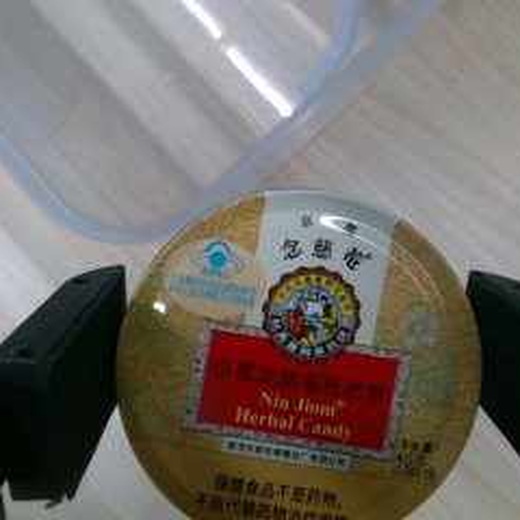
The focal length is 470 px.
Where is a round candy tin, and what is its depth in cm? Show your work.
Location: (300, 358)
Endpoints: (118, 355), (477, 355)
Span in pixels = 477 - 118 = 359 px
Real span ≈ 6.3 cm
Distance from the camera = focal length * real span / span in pixels = 470 * 6.3 / 359 = 8.2 cm
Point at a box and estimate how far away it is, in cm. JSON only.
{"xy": [139, 102], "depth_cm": 24.6}
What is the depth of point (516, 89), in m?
0.254
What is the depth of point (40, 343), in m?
0.068
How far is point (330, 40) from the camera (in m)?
0.251
